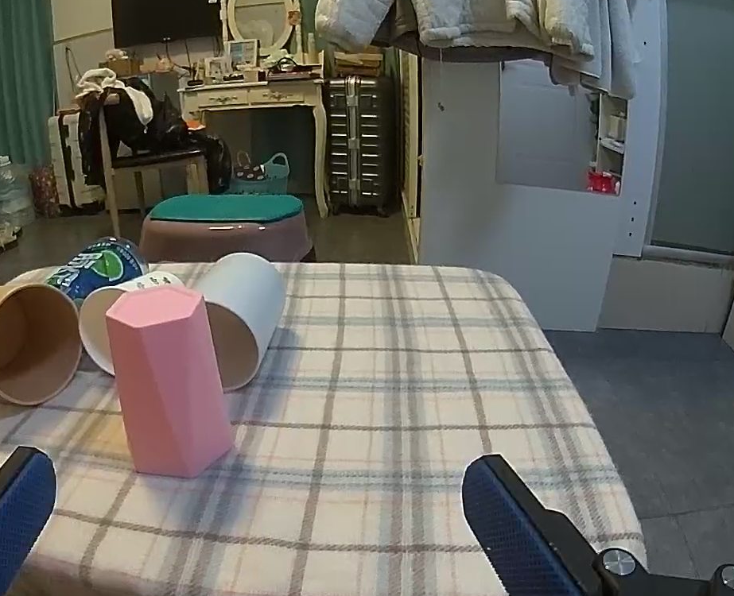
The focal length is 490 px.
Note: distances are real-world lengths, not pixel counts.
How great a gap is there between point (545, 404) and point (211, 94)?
7.905ft

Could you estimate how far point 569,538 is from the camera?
0.254ft

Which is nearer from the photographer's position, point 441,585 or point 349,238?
point 441,585

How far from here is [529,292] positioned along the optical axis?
4.655ft

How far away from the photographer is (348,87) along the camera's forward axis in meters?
2.21

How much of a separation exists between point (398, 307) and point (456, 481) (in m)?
0.21

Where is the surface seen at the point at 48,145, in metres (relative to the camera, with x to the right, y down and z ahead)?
(-2.180, -1.114, 2.793)

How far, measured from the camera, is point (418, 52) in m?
1.07

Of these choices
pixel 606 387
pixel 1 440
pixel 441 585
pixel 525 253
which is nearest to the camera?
pixel 441 585

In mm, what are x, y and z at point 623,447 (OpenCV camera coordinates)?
(611, 331, 993)

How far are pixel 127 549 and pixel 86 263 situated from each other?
0.26m

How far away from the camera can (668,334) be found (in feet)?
4.85

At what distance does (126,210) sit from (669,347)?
261.6cm

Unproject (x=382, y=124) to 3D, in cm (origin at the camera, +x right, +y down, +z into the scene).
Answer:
(10.2, -84.6, 230.8)

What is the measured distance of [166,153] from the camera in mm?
1776

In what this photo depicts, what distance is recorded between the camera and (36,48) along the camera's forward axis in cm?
249.6

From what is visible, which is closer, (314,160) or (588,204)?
(588,204)

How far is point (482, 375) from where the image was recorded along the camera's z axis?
35.3 cm

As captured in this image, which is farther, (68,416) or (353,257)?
(353,257)

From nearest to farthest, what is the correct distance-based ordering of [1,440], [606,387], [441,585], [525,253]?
[441,585]
[1,440]
[606,387]
[525,253]

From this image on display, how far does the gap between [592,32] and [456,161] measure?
0.51 meters

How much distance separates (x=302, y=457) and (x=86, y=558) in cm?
13.3

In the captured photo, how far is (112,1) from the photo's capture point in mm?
2317
